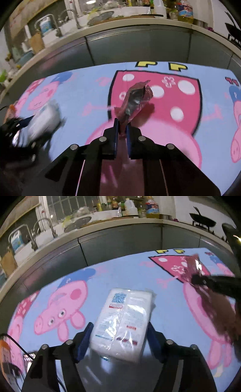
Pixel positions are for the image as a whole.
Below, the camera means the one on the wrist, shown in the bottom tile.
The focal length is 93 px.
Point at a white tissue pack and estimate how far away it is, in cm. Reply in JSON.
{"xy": [123, 324], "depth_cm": 10.3}
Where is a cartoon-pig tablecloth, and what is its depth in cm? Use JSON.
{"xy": [123, 274], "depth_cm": 21.0}
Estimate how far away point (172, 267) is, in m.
0.200
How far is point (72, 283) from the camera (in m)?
0.227
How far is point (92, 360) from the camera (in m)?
0.104
